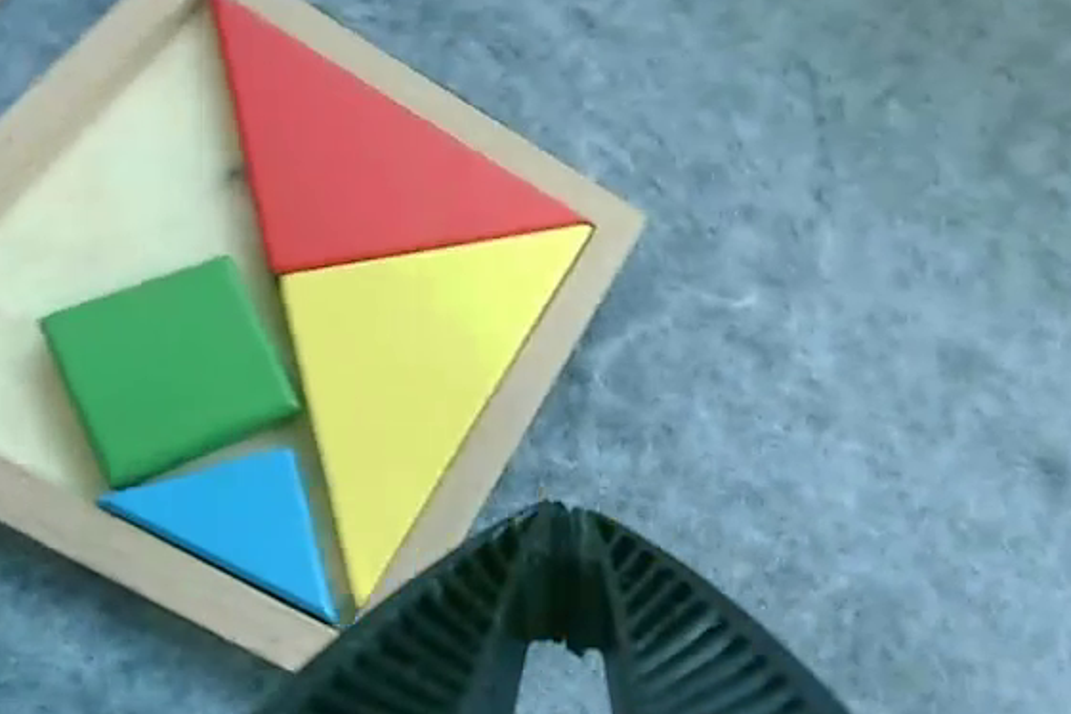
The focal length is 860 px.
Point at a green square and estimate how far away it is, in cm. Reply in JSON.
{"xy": [172, 373], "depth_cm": 16.0}
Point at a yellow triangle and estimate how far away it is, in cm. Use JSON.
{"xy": [405, 340], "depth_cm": 17.5}
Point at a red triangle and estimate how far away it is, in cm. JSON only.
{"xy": [356, 178], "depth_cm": 18.2}
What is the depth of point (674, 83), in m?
0.225
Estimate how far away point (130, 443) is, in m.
0.155
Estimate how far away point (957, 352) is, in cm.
22.6
